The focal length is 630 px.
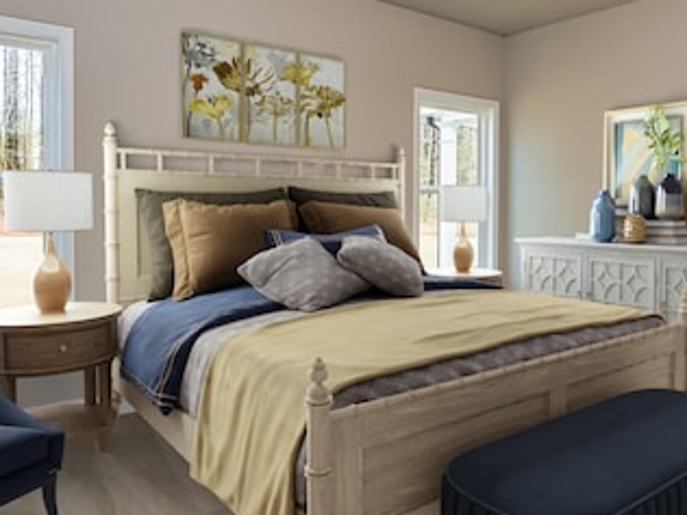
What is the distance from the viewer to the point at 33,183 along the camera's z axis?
2979 mm

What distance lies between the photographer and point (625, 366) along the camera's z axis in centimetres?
246

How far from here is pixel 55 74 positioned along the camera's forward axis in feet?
11.5

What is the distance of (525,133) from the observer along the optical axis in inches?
209

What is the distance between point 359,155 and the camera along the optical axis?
4.63m

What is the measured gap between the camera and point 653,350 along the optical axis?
2.58 m

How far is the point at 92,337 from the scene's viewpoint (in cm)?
298

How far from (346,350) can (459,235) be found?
3097mm

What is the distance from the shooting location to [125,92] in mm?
3685

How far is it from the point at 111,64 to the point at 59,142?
530mm

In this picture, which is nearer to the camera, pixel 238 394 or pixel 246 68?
pixel 238 394

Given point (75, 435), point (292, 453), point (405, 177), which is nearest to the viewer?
point (292, 453)

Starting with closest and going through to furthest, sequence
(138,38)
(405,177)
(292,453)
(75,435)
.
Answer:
(292,453)
(75,435)
(138,38)
(405,177)

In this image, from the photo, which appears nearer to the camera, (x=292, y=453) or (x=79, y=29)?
(x=292, y=453)

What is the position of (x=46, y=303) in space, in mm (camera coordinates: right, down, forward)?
(-1350, 201, 3072)

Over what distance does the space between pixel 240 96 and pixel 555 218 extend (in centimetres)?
273

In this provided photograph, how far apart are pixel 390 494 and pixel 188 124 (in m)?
2.76

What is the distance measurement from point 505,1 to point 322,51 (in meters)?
1.42

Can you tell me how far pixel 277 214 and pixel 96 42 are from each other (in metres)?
1.37

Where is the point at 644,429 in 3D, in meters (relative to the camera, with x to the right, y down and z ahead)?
(0.97, 0.55, 1.94)

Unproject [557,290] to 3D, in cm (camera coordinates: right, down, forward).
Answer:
(159, 23, 450)

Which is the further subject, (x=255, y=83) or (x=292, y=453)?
(x=255, y=83)

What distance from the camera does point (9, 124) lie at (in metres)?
3.44
